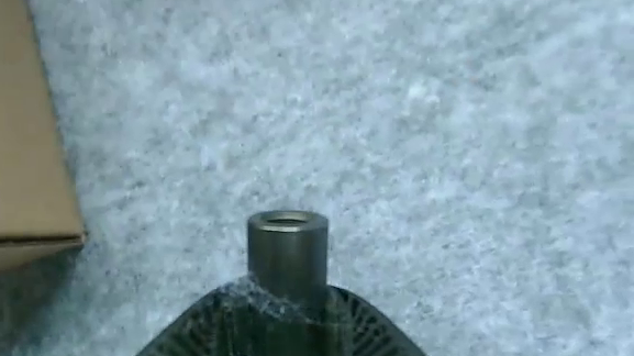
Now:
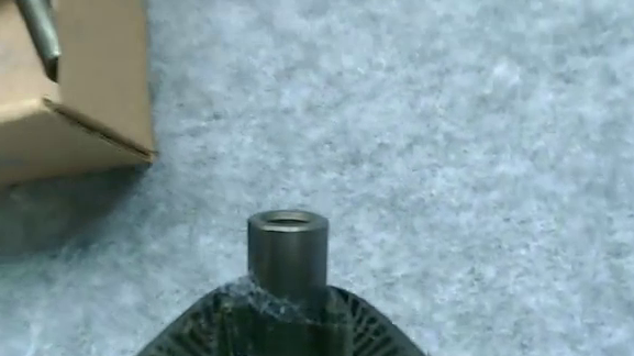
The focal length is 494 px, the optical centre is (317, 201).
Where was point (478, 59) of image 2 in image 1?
[393, 80]
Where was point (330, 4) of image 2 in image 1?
[233, 45]
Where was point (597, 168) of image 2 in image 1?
[528, 178]
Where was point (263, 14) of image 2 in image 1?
[167, 68]
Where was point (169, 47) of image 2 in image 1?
[78, 118]
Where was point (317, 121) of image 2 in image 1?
[240, 173]
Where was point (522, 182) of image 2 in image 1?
[455, 205]
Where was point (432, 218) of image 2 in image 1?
[372, 256]
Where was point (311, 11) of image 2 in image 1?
[215, 55]
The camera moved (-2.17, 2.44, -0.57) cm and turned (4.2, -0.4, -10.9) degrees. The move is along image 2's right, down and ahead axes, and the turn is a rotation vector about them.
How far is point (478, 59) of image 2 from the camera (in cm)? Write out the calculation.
Same point in image 1: (393, 80)
Lens distortion: small
Corrected for the turn = (393, 80) rotated by (-4.2, 0.4, 10.9) degrees = (413, 134)
Shift in y = 134 - 59 = 75 px
Pixels from centre = 134 - 201 = -67 px
Depth = (focal length · move down - pixels from centre · move ahead) / shift = (494 · 2.44 - (-67) · (-0.57)) / 75 = (1205.36 - 38.19) / 75 = 1167.17 / 75 = 15.6 cm
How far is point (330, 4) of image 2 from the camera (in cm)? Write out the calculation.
Same point in image 1: (233, 45)
Lens distortion: small
Corrected for the turn = (233, 45) rotated by (-4.2, 0.4, 10.9) degrees = (265, 72)
Shift in y = 72 - 4 = 68 px
Pixels from centre = 72 - 201 = -129 px
Depth = (focal length · move down - pixels from centre · move ahead) / shift = (494 · 2.44 - (-129) · (-0.57)) / 68 = (1205.36 - 73.53) / 68 = 1131.83 / 68 = 16.6 cm
